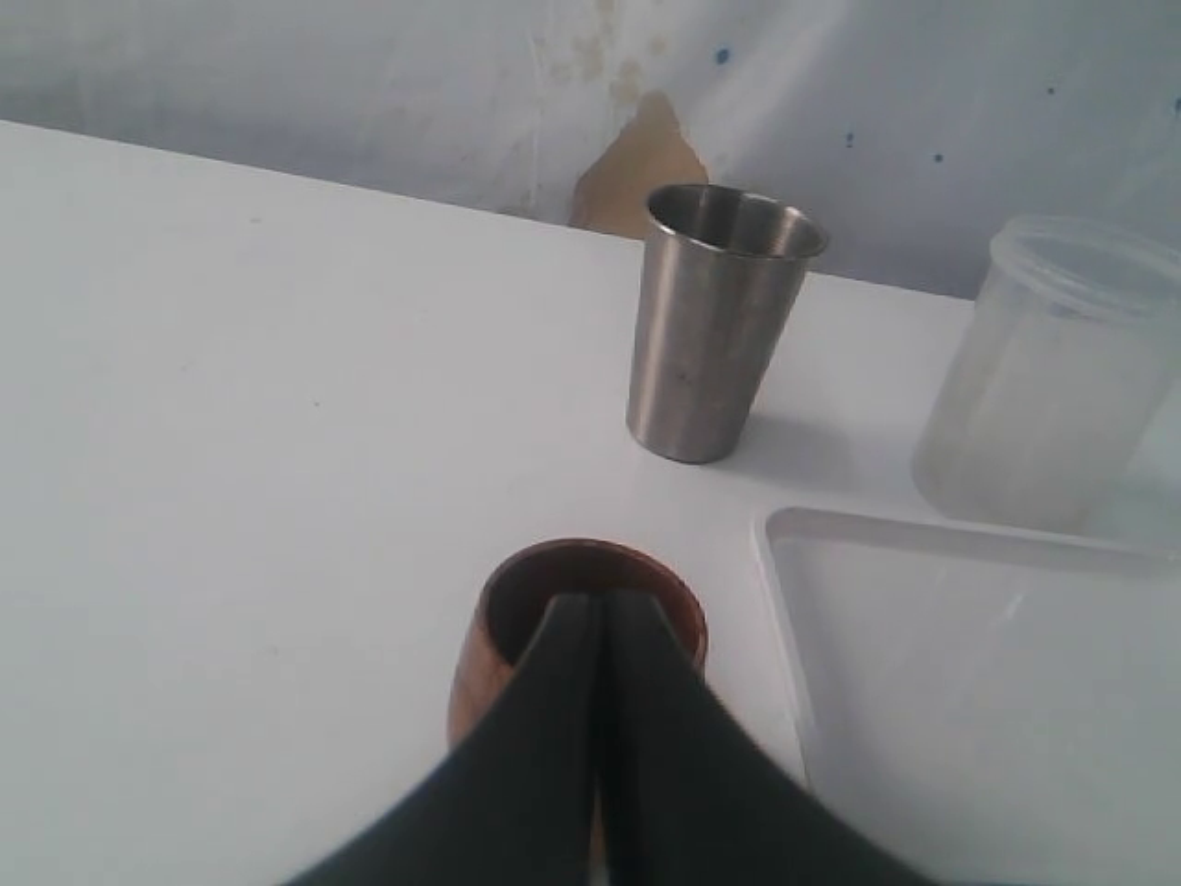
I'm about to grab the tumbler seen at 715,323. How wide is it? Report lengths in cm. Something like 7.0 centimeters.
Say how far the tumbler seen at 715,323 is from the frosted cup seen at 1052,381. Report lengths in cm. I'd say 15.6 centimeters.
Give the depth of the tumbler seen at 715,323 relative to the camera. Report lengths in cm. I'd estimate 41.8 centimeters.
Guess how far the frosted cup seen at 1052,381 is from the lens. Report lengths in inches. 16.5 inches, roughly.
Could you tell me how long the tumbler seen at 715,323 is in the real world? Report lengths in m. My estimate is 0.141 meters.
